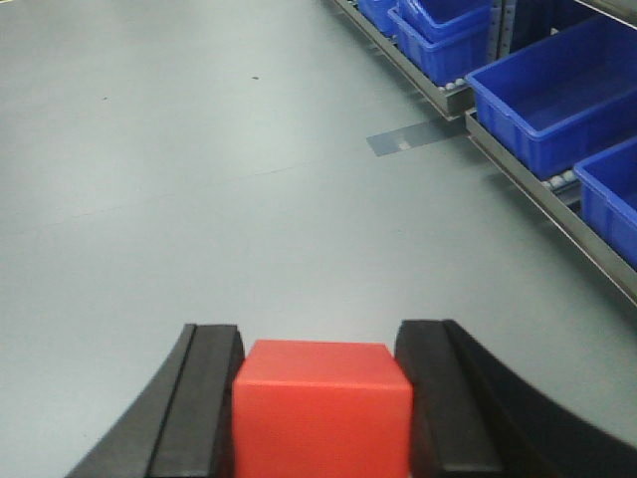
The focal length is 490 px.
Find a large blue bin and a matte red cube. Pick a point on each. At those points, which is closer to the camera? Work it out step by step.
Large blue bin: pixel (443, 27), depth ≈ 190.5 cm
Matte red cube: pixel (321, 408), depth ≈ 10.1 cm
Compare the depths: 10.1 < 190.5
Answer: matte red cube
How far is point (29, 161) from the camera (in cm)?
217.7
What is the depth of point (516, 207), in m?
1.46
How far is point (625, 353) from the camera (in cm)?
111.0
